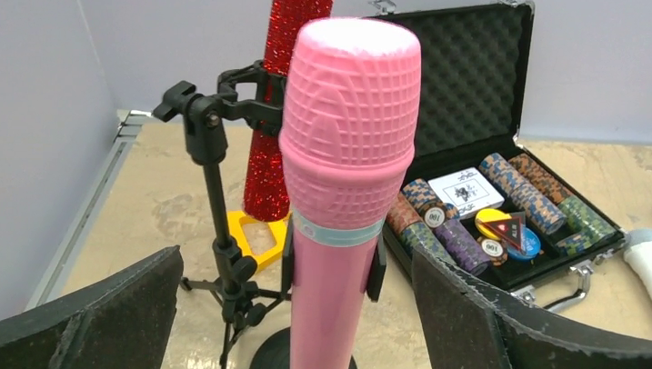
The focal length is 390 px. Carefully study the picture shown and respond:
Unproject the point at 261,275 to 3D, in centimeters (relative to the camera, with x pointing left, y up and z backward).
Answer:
(7.8, -10.9, -46.4)

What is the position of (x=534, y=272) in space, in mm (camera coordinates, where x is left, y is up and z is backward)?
(-240, -101, -451)

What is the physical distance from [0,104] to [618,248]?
75.3 centimetres

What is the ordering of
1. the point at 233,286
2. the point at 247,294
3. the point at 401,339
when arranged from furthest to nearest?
the point at 401,339, the point at 247,294, the point at 233,286

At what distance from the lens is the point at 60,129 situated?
511 millimetres

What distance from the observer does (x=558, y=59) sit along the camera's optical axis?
630mm

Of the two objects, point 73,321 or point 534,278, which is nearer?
point 73,321

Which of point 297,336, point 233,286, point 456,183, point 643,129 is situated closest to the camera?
point 297,336

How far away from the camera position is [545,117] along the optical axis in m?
0.705

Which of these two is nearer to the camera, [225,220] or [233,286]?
[225,220]

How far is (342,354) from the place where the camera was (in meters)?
0.188

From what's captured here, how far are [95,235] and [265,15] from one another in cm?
38.3

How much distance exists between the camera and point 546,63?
633 mm

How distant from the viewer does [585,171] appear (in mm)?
654

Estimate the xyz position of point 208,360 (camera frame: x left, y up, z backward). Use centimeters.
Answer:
(12.0, -17.9, -39.1)

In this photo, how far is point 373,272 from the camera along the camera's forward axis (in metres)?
0.162

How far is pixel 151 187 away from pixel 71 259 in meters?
0.137

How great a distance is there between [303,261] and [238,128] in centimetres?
54.7

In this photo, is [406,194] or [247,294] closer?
[247,294]

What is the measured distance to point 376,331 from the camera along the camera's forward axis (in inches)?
16.85

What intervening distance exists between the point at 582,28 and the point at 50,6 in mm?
744

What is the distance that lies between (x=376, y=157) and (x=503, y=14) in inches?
20.95

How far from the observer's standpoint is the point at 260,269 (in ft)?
1.529
